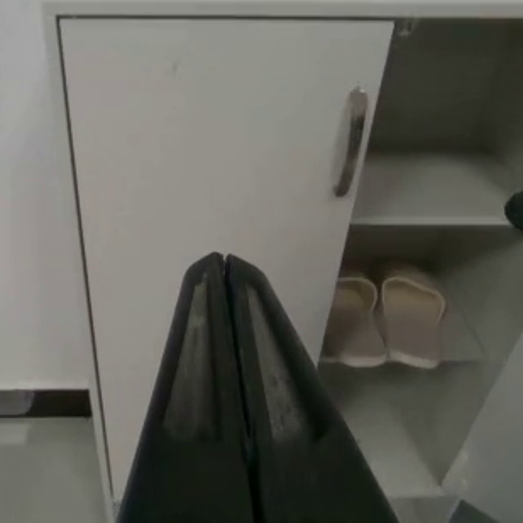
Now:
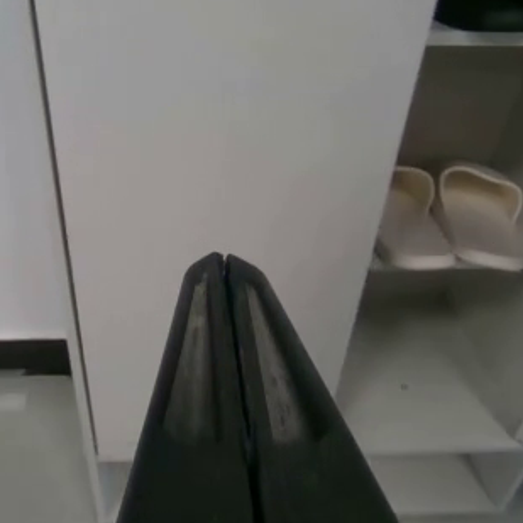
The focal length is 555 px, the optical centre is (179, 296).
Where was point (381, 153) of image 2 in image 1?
[320, 299]
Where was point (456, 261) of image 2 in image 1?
[387, 360]
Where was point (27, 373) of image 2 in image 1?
[50, 415]
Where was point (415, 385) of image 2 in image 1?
[366, 440]
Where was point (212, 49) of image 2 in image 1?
[197, 239]
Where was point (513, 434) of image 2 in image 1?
[440, 483]
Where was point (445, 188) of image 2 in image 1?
[386, 293]
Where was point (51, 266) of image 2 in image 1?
[70, 333]
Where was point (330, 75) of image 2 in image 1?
[281, 253]
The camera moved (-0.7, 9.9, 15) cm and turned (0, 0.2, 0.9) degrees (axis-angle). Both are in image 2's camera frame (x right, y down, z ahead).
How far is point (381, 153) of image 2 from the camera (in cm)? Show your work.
Match in image 1: (320, 299)
Lens distortion: small
Corrected for the turn = (320, 299) rotated by (0, -0.2, -0.9) degrees = (318, 297)
Shift in y = 297 - 153 = 144 px
Pixels from centre = 297 - 296 = 1 px
Depth = (focal length * move down - pixels from centre * move ahead) / shift = (555 * 9.9 - 1 * 15) / 144 = (5494.5 - 15) / 144 = 5479.5 / 144 = 38.1 cm
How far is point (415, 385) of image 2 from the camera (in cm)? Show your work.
Match in image 1: (366, 440)
Lens distortion: small
Corrected for the turn = (366, 440) rotated by (0, -0.2, -0.9) degrees = (366, 437)
Shift in y = 437 - 385 = 52 px
Pixels from centre = 437 - 296 = 141 px
Depth = (focal length * move down - pixels from centre * move ahead) / shift = (555 * 9.9 - 141 * 15) / 52 = (5494.5 - 2115) / 52 = 3379.5 / 52 = 65.0 cm
